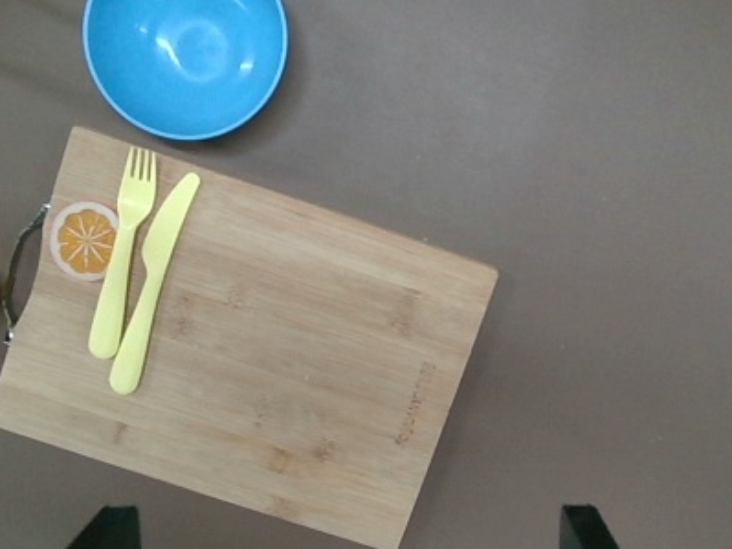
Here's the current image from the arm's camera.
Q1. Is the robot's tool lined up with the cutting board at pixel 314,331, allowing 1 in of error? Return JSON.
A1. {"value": false}

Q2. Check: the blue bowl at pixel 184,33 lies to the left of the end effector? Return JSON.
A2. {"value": true}

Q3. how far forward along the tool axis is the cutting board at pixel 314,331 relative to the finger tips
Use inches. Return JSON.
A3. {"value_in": 14.6}

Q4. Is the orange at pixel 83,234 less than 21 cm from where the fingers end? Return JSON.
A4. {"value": false}

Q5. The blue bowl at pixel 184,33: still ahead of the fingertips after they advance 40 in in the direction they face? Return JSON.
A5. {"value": false}

